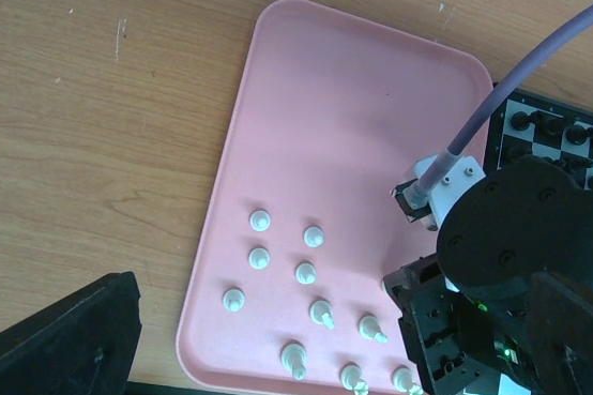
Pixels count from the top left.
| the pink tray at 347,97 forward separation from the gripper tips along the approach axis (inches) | 10.7 |
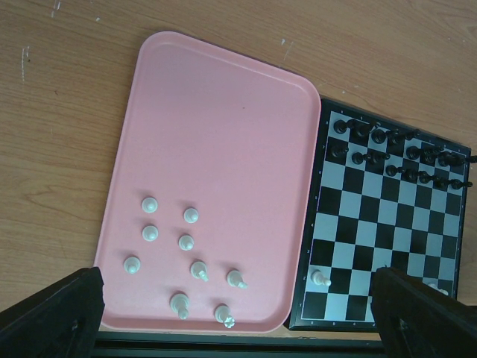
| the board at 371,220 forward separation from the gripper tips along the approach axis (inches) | 9.9 |
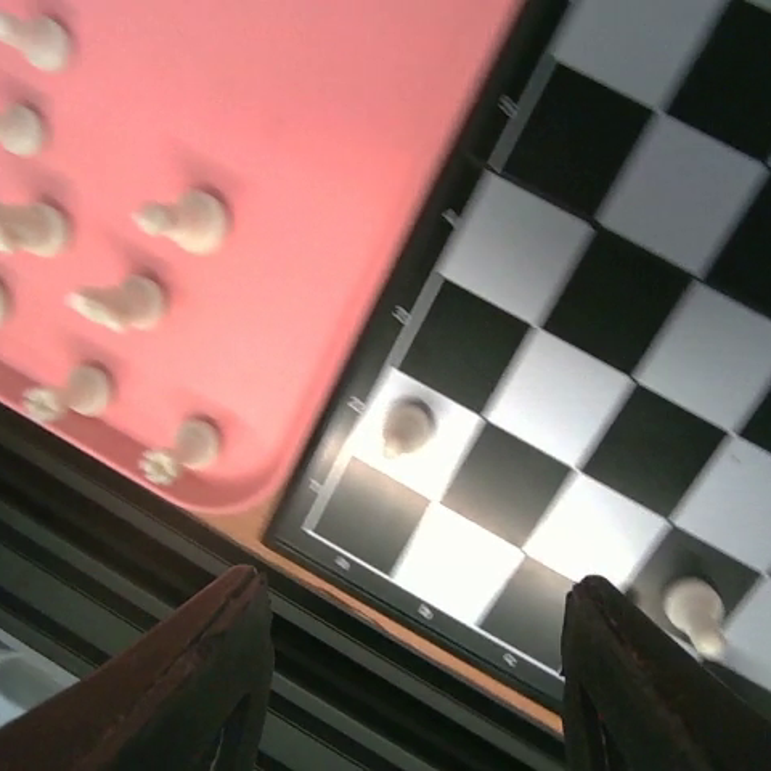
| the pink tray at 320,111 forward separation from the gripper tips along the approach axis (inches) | 5.4 |
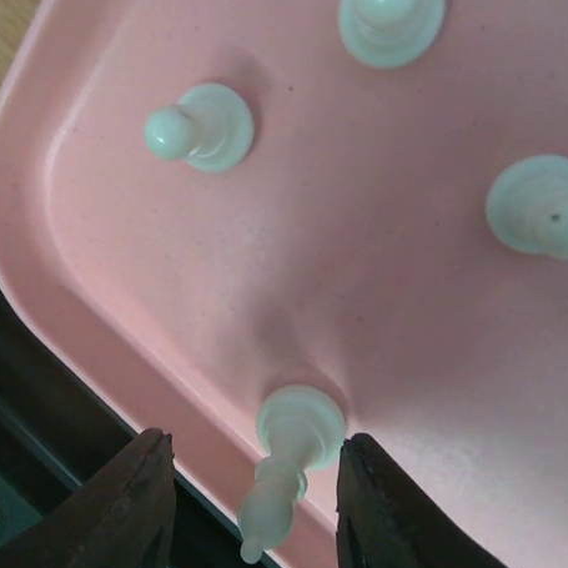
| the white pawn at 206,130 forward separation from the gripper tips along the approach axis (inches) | 0.6 |
